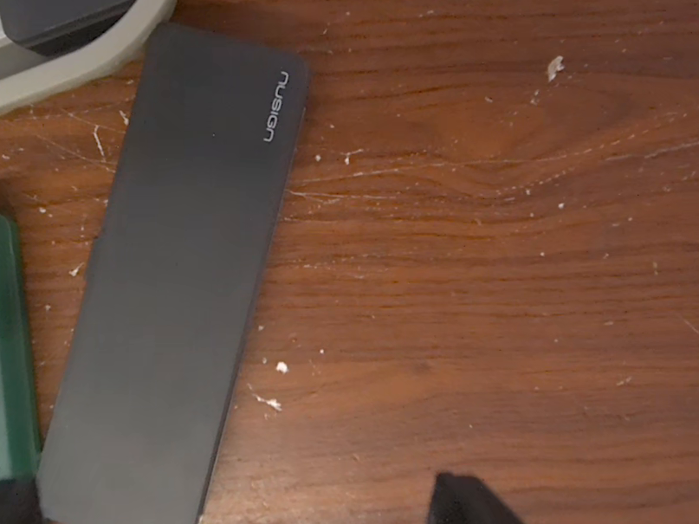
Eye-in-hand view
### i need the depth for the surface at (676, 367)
It's roughly 28.1 cm from the lens.

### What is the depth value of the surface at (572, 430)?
It's 27.7 cm away.

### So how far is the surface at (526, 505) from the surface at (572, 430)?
Looks like 3.4 cm.

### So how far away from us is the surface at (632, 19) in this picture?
Its depth is about 27.4 cm.

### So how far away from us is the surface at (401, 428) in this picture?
Roughly 26.9 cm from the viewpoint.

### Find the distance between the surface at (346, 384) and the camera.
26.6 cm from the camera.

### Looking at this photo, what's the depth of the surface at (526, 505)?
I'd say 27.6 cm.

